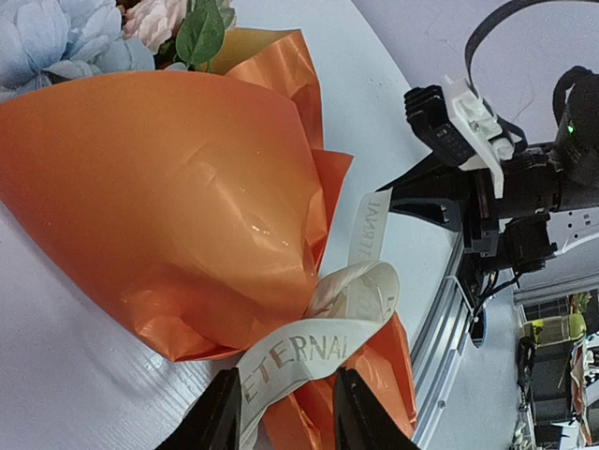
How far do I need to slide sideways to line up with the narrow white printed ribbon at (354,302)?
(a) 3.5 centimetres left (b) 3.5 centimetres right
(b)
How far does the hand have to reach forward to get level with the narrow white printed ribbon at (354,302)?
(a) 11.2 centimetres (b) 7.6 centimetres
(b)
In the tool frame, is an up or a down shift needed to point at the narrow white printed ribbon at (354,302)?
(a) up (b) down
(b)
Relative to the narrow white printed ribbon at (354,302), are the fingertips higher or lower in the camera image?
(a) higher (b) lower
(b)
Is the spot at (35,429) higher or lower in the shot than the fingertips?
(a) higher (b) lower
(b)
